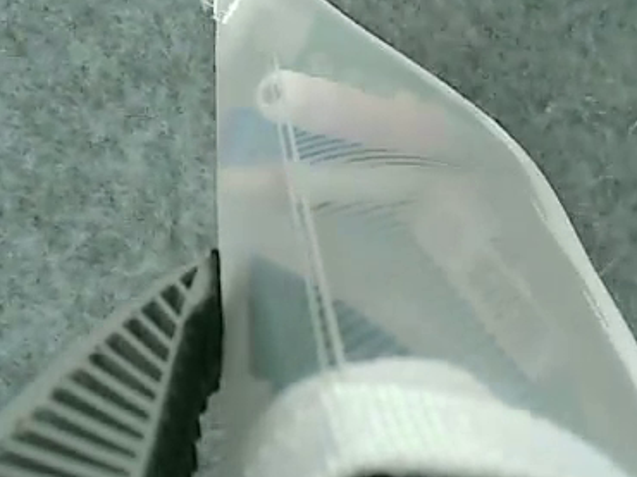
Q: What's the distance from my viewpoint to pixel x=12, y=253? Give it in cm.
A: I'd say 24.0 centimetres.
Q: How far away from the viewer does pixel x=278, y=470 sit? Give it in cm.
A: Roughly 9.2 centimetres from the viewpoint.
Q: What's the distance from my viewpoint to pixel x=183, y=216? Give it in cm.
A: Roughly 25.0 centimetres.
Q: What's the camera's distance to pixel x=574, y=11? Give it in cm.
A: 26.7 centimetres, roughly.
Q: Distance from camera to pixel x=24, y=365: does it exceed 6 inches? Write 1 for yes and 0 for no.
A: 1
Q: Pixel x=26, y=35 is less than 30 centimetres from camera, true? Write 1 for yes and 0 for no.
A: 1
